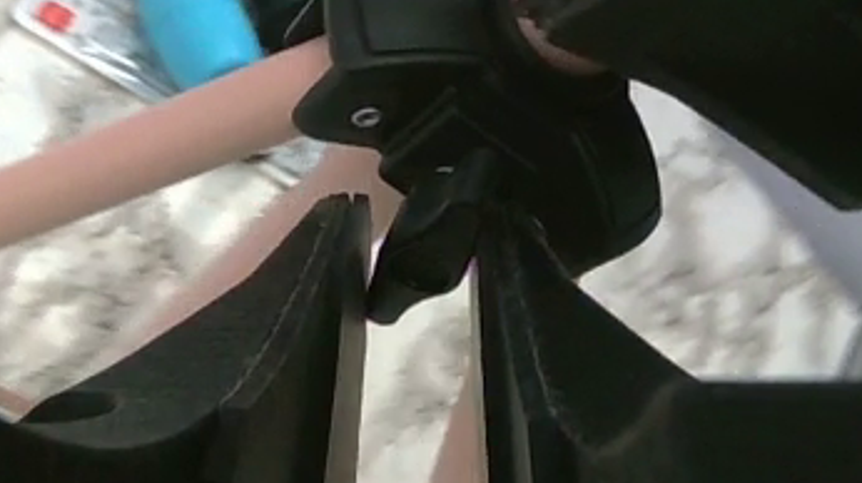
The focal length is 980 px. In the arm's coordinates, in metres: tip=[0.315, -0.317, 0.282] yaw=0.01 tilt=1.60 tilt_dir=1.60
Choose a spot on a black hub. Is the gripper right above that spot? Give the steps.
Black hub: pixel (459, 75)
Spot straight below the gripper: (422, 222)
Gap right in the picture ~ -0.013 m (measured parallel to the ground, though from here the point appears right of the landing spot)
Gap up in the picture ~ 0.002 m
Picture right, in the arm's axes = (cos(yaw), sin(yaw)) = (cos(0.01), sin(0.01)) = (1.000, 0.010)
Picture up, in the arm's axes = (-sin(yaw), cos(yaw)) = (-0.010, 1.000)
Move = gap right * picture right + gap up * picture up = -0.013 * (1.000, 0.010) + 0.002 * (-0.010, 1.000) = (-0.013, 0.002) m
Goal = tip + move = (0.315, -0.317) + (-0.013, 0.002) = (0.302, -0.315) m
Distance to move = sqrt((-0.013)**2 + 0.002**2) = 0.013 m
Lined up (within 0.02 m)? 0.013 < 0.02, so yes
